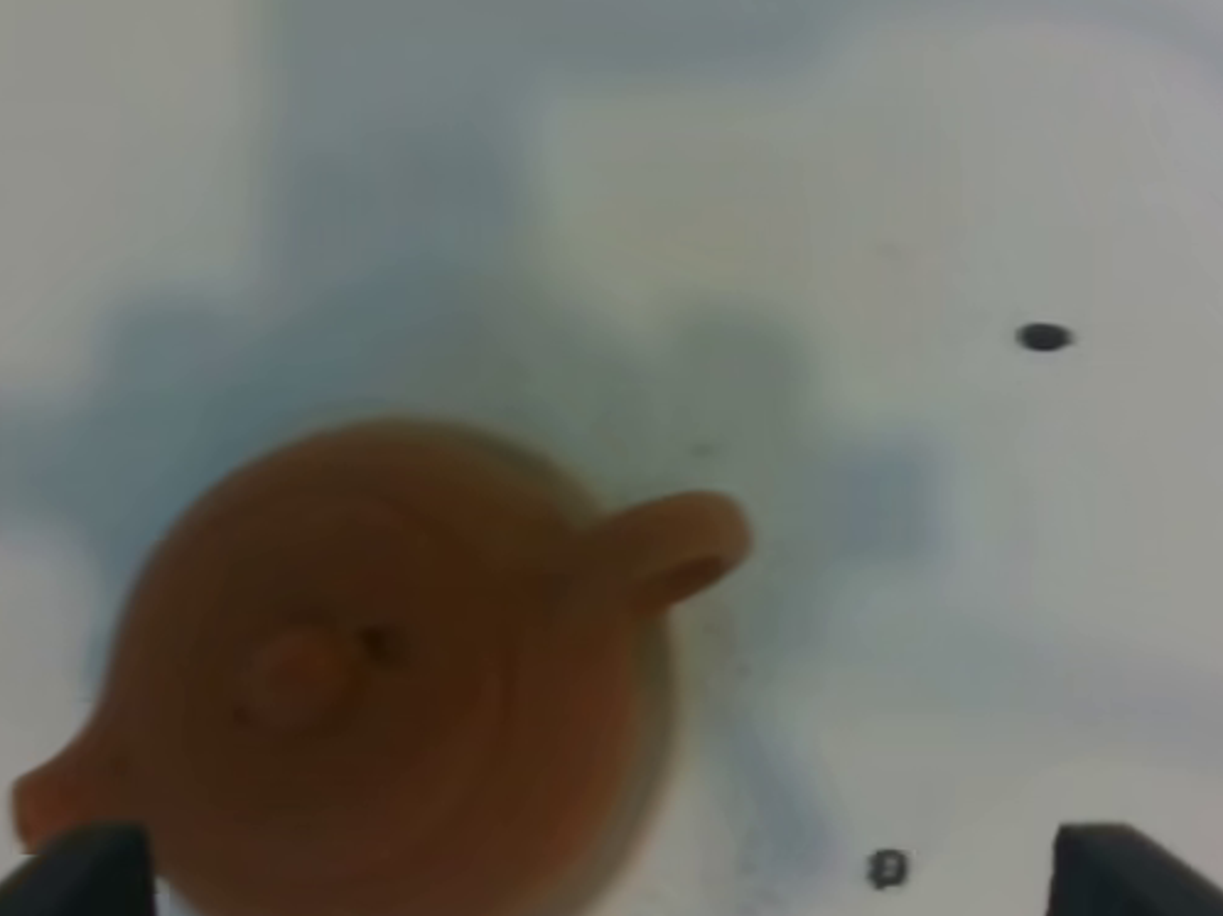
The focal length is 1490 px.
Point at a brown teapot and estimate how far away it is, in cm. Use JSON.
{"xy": [374, 723], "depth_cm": 22.9}
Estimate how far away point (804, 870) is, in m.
0.271
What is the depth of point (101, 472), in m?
0.299
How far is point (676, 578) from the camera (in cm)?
25.9
